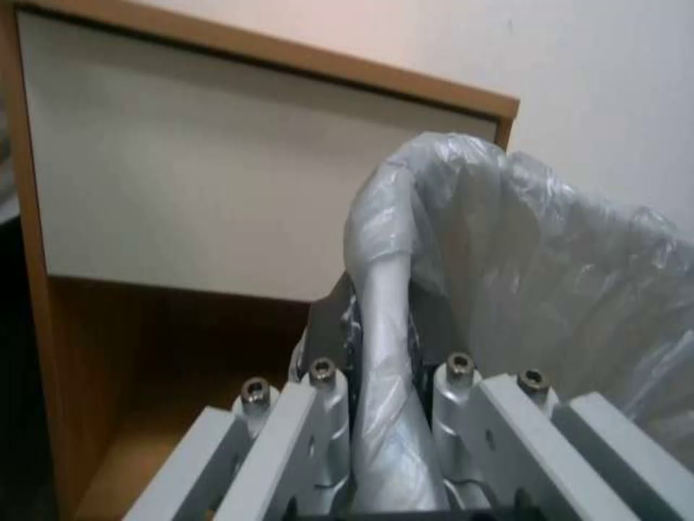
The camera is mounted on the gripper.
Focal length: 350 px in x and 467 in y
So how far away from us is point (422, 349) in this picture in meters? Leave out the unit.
0.104
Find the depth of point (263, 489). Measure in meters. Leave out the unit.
0.067
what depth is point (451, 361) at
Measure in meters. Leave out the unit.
0.096
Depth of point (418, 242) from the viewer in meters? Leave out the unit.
0.142
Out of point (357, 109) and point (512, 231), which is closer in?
point (512, 231)
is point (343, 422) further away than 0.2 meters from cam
no
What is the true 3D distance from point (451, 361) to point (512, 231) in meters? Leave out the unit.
0.084
